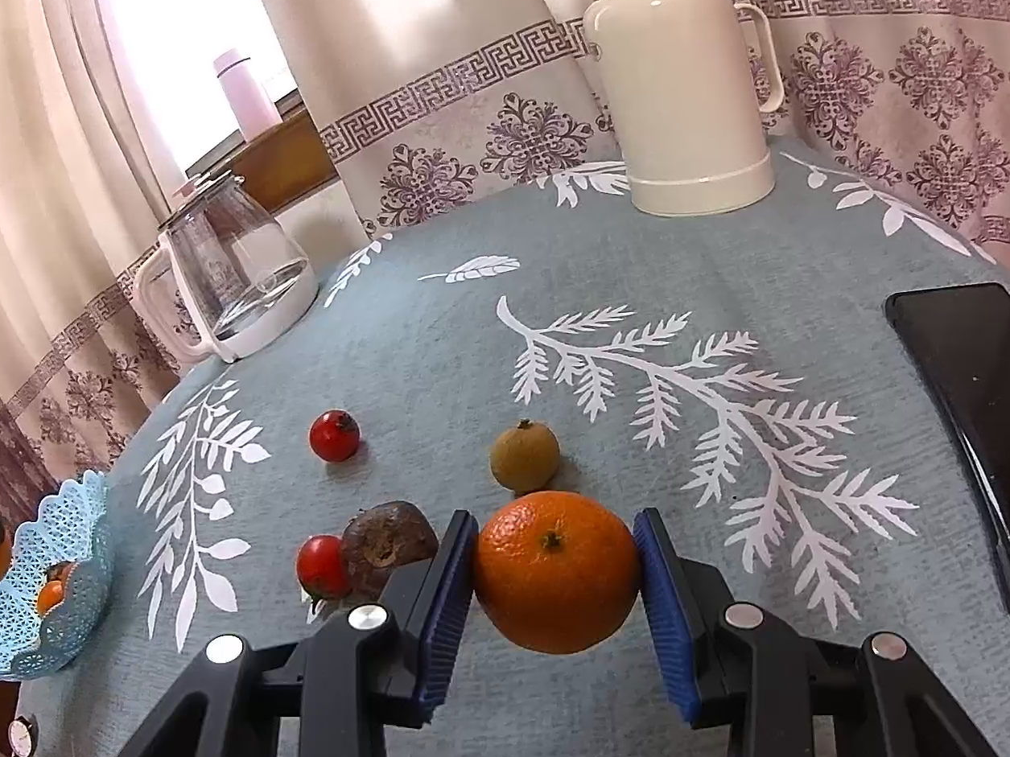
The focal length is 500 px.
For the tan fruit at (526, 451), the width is 2.9 cm.
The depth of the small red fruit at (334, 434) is 25.3 cm.
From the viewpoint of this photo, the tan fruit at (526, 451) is 19.2 cm away.
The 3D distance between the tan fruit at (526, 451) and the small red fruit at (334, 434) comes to 12.6 cm.
